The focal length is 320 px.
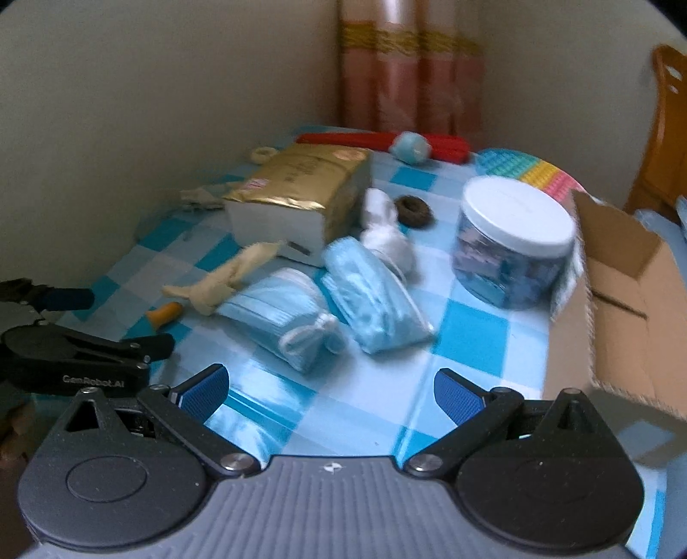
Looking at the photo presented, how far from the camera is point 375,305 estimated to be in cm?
19.6

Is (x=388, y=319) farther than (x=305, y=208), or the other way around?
(x=305, y=208)

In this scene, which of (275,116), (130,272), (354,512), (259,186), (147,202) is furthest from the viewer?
(275,116)

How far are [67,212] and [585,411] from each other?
382 millimetres

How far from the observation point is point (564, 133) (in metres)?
0.776

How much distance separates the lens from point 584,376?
0.121 metres

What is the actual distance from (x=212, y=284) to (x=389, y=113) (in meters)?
0.488

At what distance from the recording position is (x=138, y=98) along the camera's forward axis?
240mm

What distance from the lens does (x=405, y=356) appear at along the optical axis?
206 millimetres

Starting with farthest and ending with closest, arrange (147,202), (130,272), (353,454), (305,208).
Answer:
1. (147,202)
2. (130,272)
3. (305,208)
4. (353,454)

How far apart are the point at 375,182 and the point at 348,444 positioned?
0.306 metres

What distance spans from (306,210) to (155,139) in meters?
0.218

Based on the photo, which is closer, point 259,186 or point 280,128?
point 259,186

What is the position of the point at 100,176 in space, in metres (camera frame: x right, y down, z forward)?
(-0.235, -0.118, 0.241)

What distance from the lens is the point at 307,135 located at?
47.3 cm

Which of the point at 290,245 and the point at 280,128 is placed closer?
the point at 290,245

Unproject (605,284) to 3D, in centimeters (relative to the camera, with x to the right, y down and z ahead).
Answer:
(27.3, -1.1, 23.7)

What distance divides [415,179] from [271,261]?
0.733 ft

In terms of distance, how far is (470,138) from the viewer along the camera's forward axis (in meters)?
0.866

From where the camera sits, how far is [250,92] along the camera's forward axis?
387mm

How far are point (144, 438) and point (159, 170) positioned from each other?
34.2cm

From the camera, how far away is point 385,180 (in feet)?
1.232

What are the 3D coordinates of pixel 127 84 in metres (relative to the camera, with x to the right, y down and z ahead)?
(-0.209, -0.211, 0.219)
